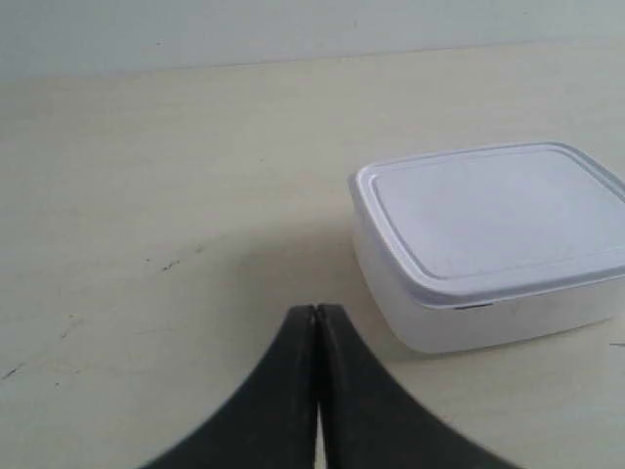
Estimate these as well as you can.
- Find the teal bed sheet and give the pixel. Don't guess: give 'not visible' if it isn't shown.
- not visible
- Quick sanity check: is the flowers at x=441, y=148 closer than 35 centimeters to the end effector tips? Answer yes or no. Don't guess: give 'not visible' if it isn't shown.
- not visible
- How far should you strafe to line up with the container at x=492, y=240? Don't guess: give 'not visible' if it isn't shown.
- Right 10.7 centimeters.
